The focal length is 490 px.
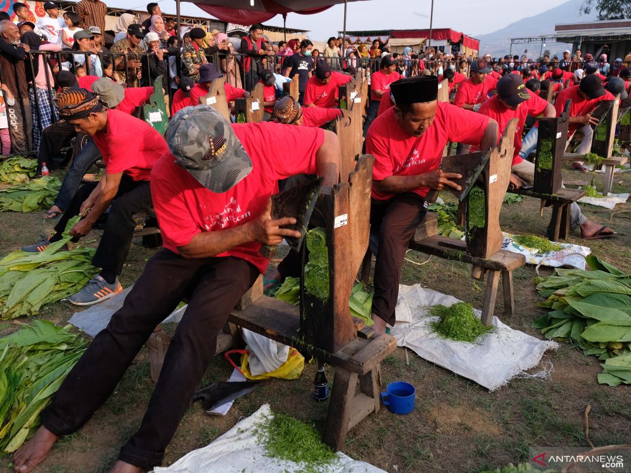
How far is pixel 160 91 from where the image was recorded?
21.9 feet

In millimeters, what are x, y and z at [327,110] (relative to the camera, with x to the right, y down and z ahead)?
(161, -1706, 6600)

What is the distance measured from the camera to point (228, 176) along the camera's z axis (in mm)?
2446

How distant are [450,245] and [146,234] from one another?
2.85 meters

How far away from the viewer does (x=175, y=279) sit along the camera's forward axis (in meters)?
2.70

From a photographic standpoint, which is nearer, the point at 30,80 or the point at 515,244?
the point at 515,244

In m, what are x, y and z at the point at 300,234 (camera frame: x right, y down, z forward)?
(-0.07, -0.01, 2.32)

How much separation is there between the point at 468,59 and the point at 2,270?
20.0 meters

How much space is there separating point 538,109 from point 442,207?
205 cm

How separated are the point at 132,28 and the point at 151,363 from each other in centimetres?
826

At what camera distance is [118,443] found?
2.62 meters

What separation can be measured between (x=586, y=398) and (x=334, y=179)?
2.02m

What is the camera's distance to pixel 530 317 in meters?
3.90

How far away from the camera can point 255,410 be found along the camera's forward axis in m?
2.85

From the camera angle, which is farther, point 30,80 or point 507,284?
point 30,80

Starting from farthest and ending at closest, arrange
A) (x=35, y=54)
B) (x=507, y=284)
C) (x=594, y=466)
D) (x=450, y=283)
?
(x=35, y=54) → (x=450, y=283) → (x=507, y=284) → (x=594, y=466)

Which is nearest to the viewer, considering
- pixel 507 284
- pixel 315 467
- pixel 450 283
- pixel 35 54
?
pixel 315 467

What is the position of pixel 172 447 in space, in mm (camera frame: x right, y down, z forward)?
(-756, 1117, 2576)

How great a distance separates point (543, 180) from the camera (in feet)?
17.2

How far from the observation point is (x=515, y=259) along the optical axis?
3.69 metres

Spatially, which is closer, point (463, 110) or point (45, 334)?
point (45, 334)

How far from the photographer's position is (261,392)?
3.01 metres

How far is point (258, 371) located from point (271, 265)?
1760 millimetres
